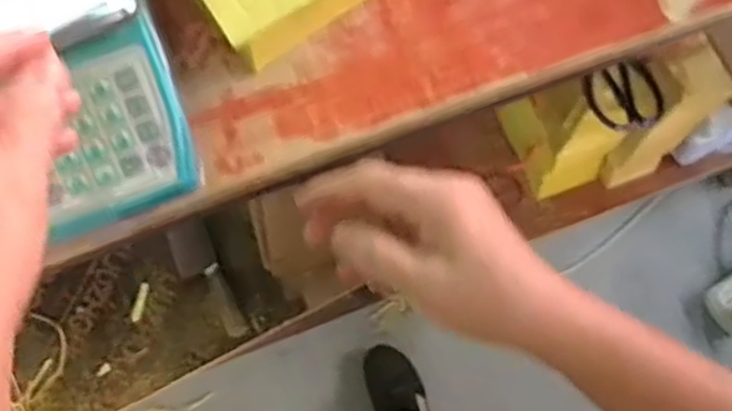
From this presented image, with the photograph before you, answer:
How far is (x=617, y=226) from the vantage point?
142.5cm

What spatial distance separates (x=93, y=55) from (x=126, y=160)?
68 mm

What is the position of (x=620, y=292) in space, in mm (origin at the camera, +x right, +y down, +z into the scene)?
(483, 167, 1397)

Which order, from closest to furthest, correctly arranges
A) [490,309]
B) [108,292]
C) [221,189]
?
[490,309] < [221,189] < [108,292]

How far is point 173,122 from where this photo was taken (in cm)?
49.5

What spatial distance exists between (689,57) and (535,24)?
0.420 metres

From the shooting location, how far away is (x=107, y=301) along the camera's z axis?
3.449 feet

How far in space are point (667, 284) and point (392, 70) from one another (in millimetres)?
1023

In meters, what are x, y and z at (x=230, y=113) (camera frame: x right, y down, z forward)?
(-0.097, -0.065, 0.551)

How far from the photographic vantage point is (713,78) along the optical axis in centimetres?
91.0

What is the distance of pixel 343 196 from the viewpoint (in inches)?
15.28

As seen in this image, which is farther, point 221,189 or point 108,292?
point 108,292

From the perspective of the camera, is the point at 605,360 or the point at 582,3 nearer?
the point at 605,360

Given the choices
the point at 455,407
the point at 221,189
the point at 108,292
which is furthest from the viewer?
the point at 455,407

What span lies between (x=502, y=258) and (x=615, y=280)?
113.1 centimetres

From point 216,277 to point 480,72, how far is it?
599 millimetres

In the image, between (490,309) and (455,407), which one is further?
(455,407)

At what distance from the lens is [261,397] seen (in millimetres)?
1330

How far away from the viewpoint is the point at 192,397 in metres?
1.341

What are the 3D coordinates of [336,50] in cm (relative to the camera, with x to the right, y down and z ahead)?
(-2.1, -11.4, 56.7)

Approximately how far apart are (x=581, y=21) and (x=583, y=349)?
0.301 meters

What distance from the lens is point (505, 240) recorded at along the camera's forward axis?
0.363 metres

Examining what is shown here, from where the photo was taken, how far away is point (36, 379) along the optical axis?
1023mm
